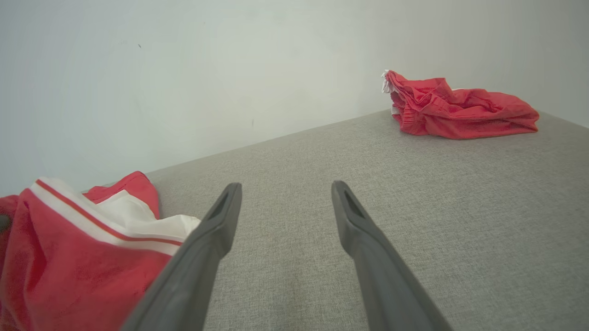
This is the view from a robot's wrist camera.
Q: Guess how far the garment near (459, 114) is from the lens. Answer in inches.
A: Looks like 10.1 in.
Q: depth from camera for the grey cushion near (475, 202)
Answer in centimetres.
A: Approximately 19.3 cm.
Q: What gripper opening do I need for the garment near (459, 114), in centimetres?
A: That'd be about 6.0 cm.
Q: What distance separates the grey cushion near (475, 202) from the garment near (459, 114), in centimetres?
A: Straight line: 11.9 cm.
